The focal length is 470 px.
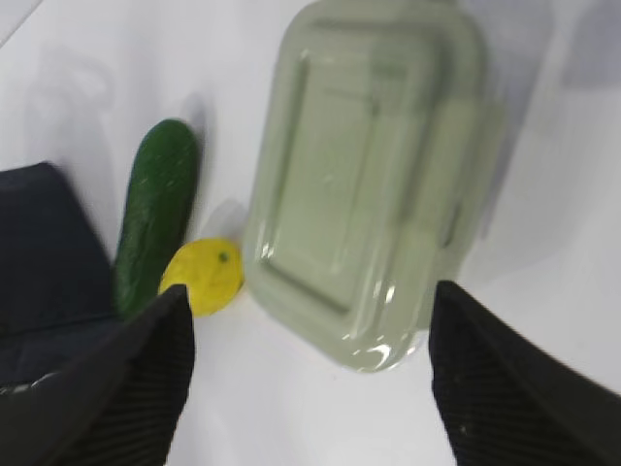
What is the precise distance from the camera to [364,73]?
18.2 cm

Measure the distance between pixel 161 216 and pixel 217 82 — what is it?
0.345ft

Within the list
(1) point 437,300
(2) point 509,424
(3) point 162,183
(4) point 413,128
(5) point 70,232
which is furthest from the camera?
(5) point 70,232

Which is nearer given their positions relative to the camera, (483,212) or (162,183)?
(483,212)

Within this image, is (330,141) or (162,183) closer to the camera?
(330,141)

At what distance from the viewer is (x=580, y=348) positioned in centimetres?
18.7

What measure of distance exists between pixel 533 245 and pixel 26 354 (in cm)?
39.3

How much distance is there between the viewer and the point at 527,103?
196mm

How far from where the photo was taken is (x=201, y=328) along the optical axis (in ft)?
1.216

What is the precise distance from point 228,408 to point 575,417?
32.1cm

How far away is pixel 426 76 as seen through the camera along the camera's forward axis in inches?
6.44

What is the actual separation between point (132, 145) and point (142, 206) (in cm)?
11.6

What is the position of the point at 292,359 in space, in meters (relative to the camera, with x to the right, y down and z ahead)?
(-0.013, 0.091, 0.301)

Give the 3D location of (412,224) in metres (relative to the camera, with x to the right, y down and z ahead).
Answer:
(0.036, 0.003, 0.172)

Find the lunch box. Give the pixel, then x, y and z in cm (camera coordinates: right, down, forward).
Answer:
(364, 179), at (2.0, -1.4, 18.4)

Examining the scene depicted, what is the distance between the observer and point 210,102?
1.152 feet

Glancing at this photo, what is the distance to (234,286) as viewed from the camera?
0.317 metres

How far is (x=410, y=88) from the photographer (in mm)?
167
